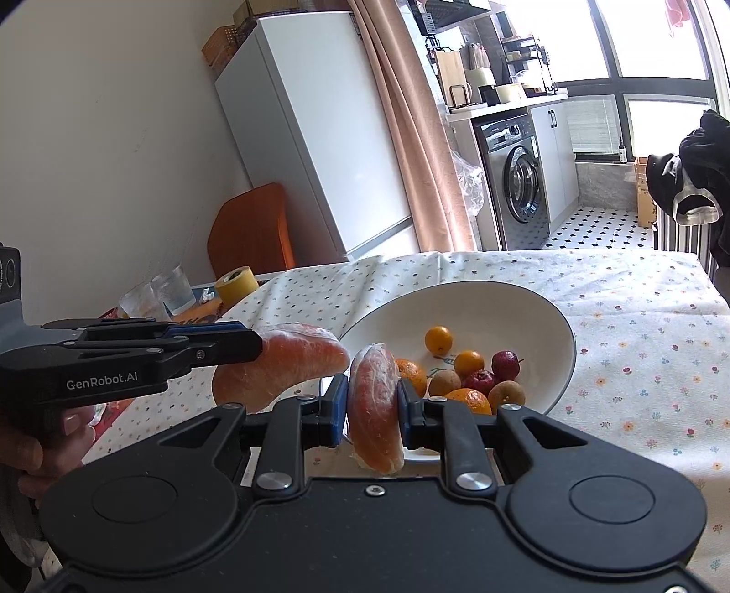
camera-to-spot at (335, 151) distance - 1011mm
camera-to-flowered tabletop near (639, 346) distance - 223mm
camera-to-tape roll near (237, 281) distance - 590mm
camera-to-spot at (342, 199) distance - 1064mm
